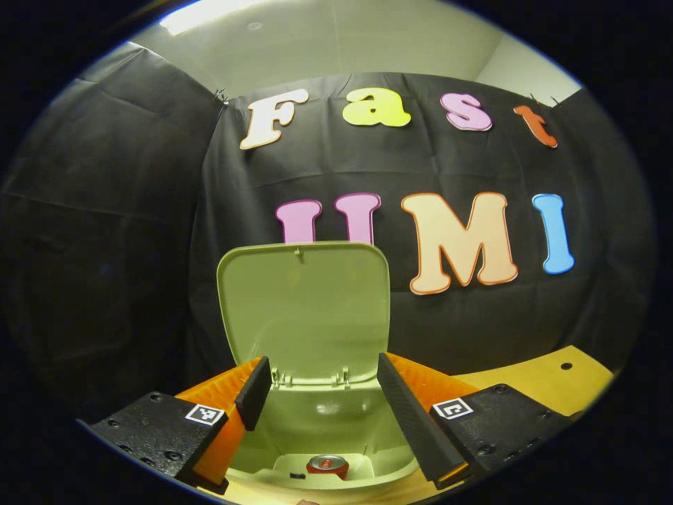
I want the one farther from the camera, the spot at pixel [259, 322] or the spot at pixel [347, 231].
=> the spot at pixel [347, 231]
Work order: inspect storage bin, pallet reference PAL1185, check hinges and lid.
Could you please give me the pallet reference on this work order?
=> The pallet reference is PAL1185.
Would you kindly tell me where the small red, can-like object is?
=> It is inside the open green bin.
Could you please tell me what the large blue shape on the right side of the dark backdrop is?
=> It is a cut-out of the letter I.
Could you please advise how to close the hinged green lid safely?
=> Lower it gently, keeping fingers clear.
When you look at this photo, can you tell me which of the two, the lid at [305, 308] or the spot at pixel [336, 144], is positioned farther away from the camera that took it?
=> The spot at pixel [336, 144].
